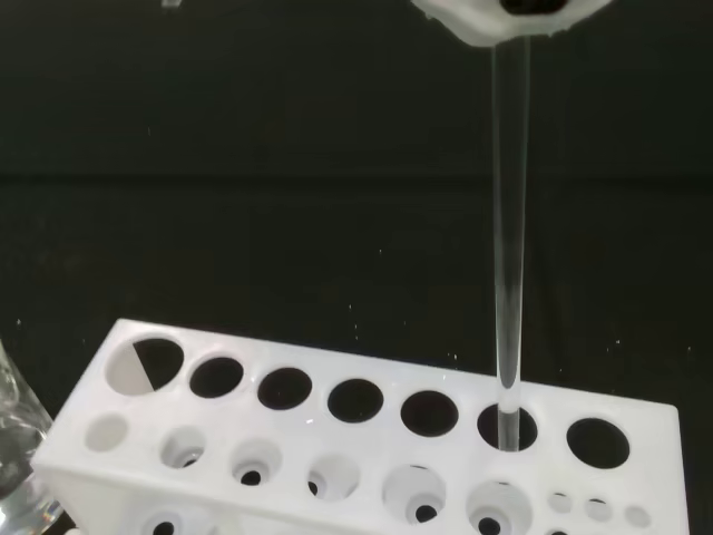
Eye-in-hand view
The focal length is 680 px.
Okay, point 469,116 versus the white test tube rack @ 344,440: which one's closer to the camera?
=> The white test tube rack @ 344,440
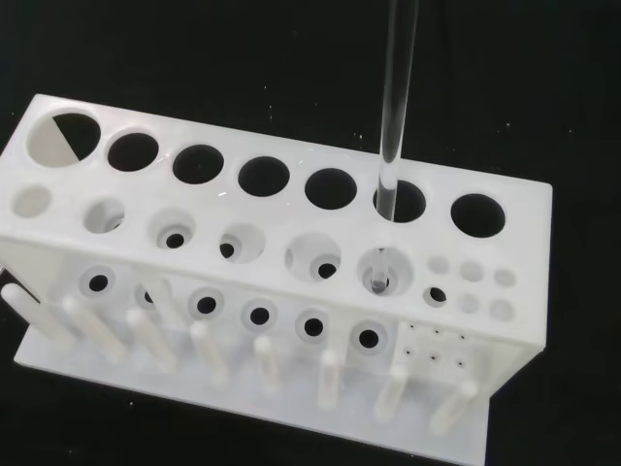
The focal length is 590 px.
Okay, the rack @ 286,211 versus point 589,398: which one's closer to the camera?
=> The rack @ 286,211
